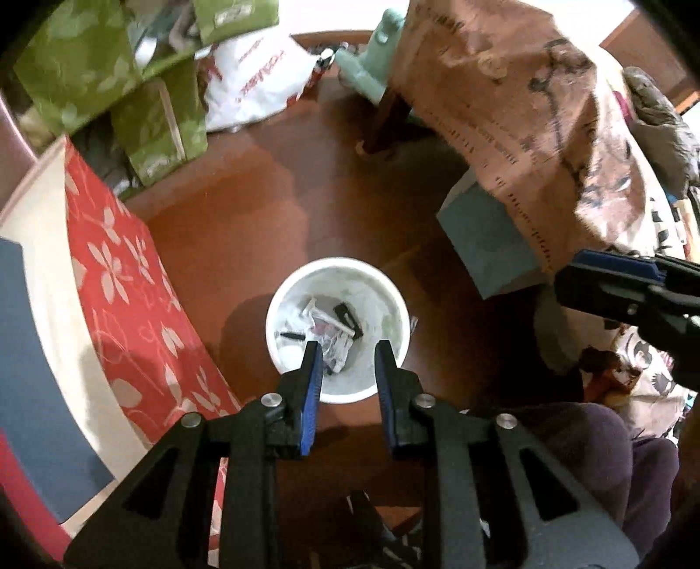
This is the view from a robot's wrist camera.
farther from camera: the grey block at pixel (486, 241) or the white round bin at pixel (396, 302)?
A: the white round bin
B: the grey block
Answer:
B
Estimate how far from the lens the patterned tan cloth at pixel (525, 110) is.
A: 38.1 centimetres
B: 21.7 centimetres
C: 7.0 centimetres
D: 12.3 centimetres
Answer:
B
Can you tell how far the red floral box at pixel (131, 289) is from the camera?
A: 44.4 centimetres
B: 25.2 centimetres
C: 78.4 centimetres
D: 138.3 centimetres
Answer:
B
Is pixel (482, 181) or pixel (492, 222) the nearer one?
A: pixel (492, 222)
B: pixel (482, 181)
Answer:
B
Is pixel (264, 489) nearer to the point the photo was taken from than the white plastic bag at pixel (258, 70)?
A: No
B: Yes
Answer:
B
